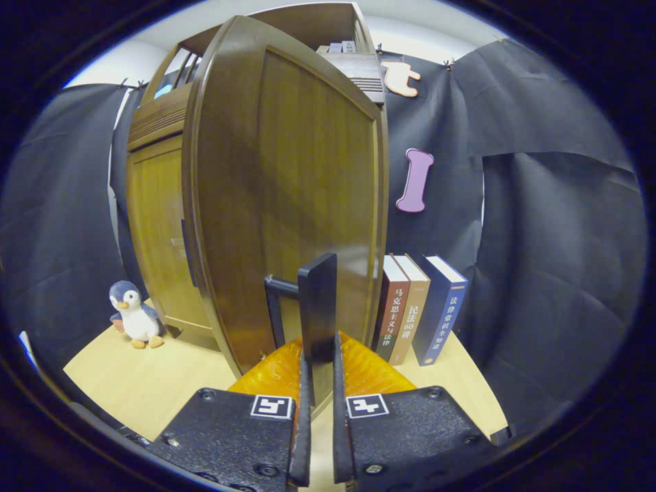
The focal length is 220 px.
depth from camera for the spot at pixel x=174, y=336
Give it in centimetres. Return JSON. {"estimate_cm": 38.0}
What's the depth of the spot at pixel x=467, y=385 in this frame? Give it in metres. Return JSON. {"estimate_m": 0.257}
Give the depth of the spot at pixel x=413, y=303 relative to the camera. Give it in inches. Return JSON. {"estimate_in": 12.2}
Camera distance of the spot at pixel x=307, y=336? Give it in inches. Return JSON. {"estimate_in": 4.1}
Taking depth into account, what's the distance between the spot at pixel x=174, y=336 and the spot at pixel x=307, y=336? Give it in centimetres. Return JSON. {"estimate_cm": 49.0}
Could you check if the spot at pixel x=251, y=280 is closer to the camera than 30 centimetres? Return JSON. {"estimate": true}
